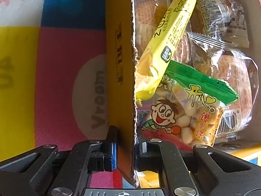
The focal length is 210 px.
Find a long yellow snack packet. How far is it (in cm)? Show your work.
Position in the image: (171, 31)
Opposite edges: (153, 34), (176, 45)
Size in the image = √((176 − 153)² + (45 − 34)²) = 25 px
True size ≈ 2.0 cm
Distance = focal length × true size ÷ size in the image = 210 × 2.0 ÷ 25 = 16.8 cm
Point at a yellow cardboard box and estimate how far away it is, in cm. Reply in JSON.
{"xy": [119, 53], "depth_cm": 14.4}
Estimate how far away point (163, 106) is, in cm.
16.1
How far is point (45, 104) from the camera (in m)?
0.179
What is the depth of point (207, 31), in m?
0.190
